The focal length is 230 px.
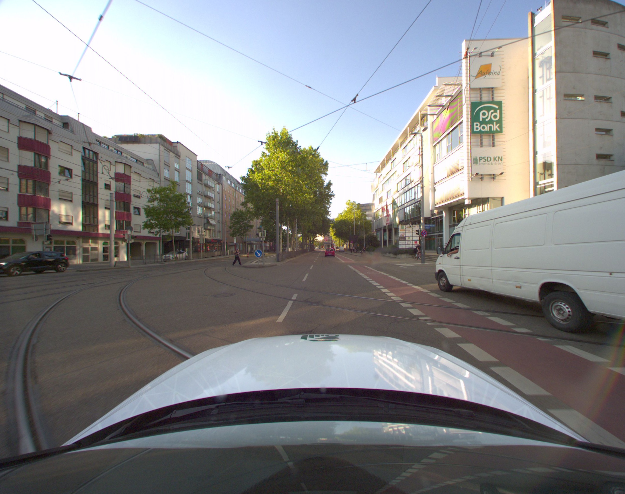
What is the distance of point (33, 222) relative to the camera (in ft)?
77.3

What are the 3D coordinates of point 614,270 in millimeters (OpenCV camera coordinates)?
(4267, 357, 3357)

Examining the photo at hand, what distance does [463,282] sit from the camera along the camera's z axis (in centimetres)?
697

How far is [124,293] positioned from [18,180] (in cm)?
2766

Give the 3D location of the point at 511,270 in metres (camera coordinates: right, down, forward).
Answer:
(4.33, 0.55, 5.21)

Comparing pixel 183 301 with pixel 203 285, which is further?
pixel 203 285

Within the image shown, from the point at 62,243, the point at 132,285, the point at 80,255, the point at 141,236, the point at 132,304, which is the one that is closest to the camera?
the point at 132,304

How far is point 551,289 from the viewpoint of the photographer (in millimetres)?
4286

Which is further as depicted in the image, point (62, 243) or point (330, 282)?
point (62, 243)

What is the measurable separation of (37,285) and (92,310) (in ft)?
28.4

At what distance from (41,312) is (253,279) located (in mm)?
6944

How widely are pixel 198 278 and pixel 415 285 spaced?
34.9ft

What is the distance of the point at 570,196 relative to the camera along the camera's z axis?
406cm

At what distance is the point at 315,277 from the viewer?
1191 centimetres

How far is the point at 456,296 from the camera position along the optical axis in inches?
284

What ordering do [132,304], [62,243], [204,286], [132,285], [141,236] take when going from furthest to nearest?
[141,236]
[62,243]
[132,285]
[204,286]
[132,304]

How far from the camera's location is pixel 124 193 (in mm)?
34572

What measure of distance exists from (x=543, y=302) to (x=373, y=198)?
253 feet

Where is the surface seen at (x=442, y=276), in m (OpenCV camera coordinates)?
(4.44, 1.08, 8.29)

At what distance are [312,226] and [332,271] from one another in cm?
5743

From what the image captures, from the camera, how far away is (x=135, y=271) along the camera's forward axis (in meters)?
17.1

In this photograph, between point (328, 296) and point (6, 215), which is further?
point (6, 215)

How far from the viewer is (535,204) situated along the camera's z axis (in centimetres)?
475
